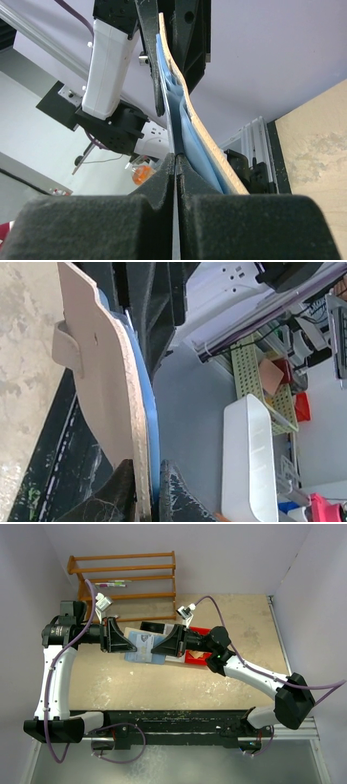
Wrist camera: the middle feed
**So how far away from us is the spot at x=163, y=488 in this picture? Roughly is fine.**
11 centimeters

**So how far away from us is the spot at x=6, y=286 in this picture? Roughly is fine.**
64 centimeters

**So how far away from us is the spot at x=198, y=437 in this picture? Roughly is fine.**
85 centimeters

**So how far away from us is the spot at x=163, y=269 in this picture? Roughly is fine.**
21 centimeters

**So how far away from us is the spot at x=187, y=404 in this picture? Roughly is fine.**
87 centimeters

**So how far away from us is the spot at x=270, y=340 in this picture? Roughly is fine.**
149 centimeters

